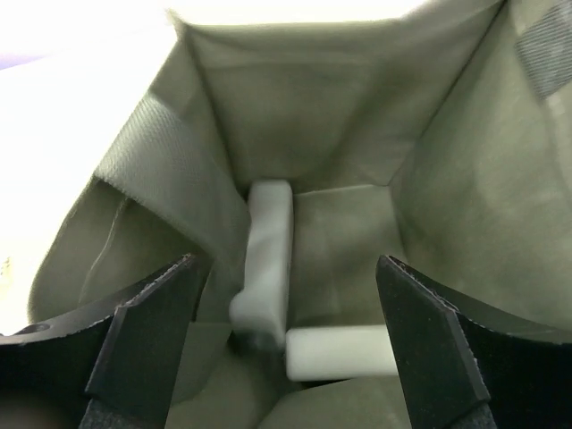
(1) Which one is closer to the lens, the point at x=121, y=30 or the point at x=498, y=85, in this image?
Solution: the point at x=498, y=85
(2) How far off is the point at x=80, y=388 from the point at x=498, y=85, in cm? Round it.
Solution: about 26 centimetres
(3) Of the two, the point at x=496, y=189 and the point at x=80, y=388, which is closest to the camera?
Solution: the point at x=80, y=388
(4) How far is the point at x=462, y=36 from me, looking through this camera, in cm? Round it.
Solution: about 23 centimetres
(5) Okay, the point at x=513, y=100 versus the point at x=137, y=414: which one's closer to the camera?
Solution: the point at x=137, y=414
